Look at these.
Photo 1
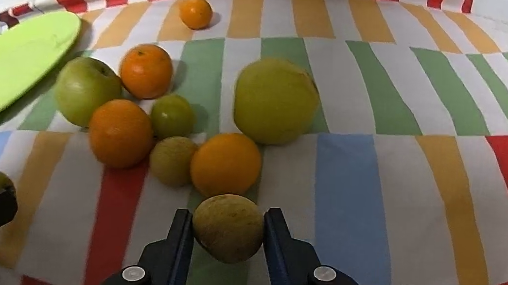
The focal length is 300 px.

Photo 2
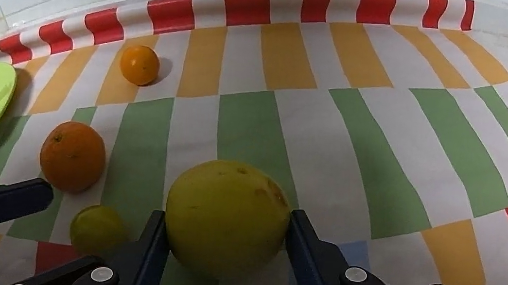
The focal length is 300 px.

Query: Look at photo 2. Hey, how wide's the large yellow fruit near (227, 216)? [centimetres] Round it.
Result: Approx. 5 cm
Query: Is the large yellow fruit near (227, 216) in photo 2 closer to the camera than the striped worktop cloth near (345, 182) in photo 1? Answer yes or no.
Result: Yes
